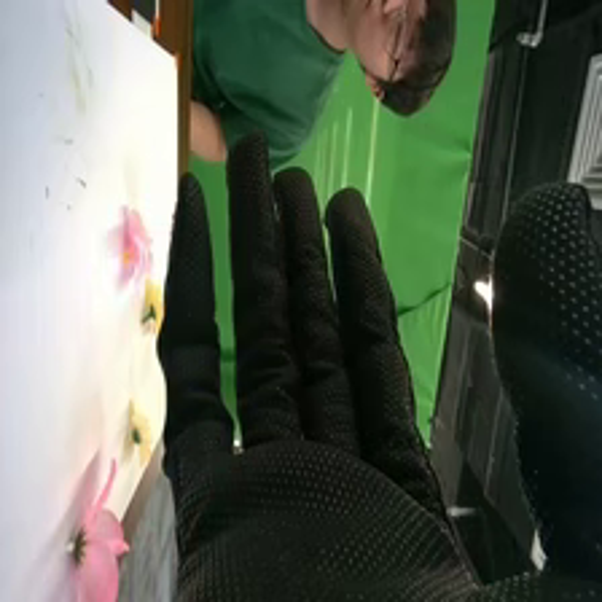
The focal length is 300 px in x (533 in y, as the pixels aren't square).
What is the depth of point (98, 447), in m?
0.275
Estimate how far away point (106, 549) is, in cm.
24.3
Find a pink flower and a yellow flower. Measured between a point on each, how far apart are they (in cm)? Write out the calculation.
Pink flower: pixel (98, 546), depth ≈ 24.3 cm
Yellow flower: pixel (154, 296), depth ≈ 35.8 cm
Gap in the image plane ≈ 11.4 cm
Depth gap = 35.8 - 24.3 = 11.5 cm
Distance = √(gap in the image plane² + depth gap²) = √(11.4² + 11.5²) = 16.2 cm
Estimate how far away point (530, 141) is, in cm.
202.1
